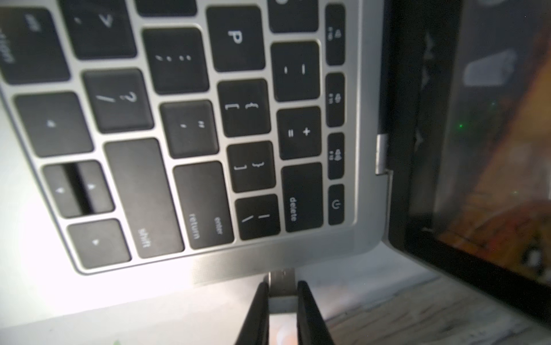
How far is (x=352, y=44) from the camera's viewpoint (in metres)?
0.067

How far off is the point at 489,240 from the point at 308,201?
0.185ft

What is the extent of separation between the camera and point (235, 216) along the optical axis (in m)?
0.076

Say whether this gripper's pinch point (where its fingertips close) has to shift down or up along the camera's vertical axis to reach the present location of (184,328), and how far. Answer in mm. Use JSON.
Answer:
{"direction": "down", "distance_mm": 18}

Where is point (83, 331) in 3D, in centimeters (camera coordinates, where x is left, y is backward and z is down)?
(8.6, -8.5, 6.3)

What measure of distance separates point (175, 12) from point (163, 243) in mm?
71

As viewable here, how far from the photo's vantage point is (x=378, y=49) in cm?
6.9

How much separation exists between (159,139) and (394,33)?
8.9 cm

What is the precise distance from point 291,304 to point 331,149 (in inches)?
2.41

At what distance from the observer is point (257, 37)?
0.200ft

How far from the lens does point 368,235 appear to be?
0.288 feet

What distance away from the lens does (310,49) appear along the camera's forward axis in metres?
0.065

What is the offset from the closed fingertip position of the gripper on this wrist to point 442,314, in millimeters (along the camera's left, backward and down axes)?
(-86, -6, 16)

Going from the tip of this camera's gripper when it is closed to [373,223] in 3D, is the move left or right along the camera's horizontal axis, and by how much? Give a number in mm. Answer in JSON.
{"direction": "right", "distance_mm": 42}

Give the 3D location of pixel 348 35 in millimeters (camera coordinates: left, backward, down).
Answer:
(-24, -66, -45)

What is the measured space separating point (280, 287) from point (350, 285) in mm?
44

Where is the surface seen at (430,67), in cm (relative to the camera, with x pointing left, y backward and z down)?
(-5.0, -6.3, -3.4)

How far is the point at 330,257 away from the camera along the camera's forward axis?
0.088 meters

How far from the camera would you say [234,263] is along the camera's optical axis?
81mm

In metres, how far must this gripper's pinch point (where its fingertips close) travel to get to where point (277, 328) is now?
0.020

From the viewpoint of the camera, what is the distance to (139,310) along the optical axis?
0.087 m
